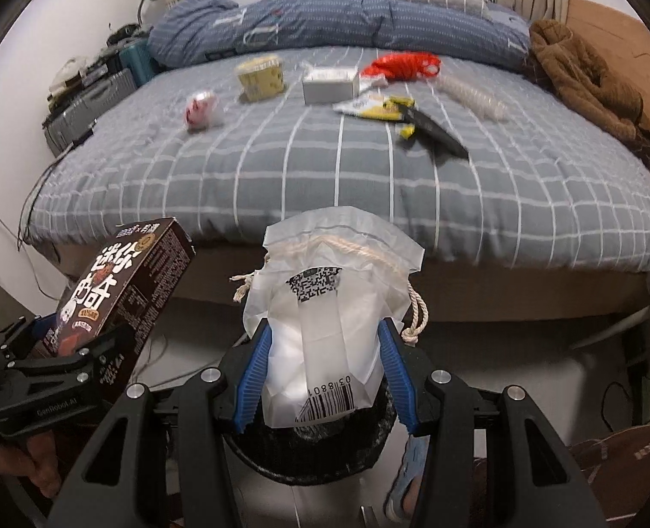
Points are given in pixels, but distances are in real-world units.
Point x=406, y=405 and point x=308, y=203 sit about 7.6 inches from each other.
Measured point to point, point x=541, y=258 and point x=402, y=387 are 10.0 inches apart.
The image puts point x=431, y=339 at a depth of 24.9 inches.
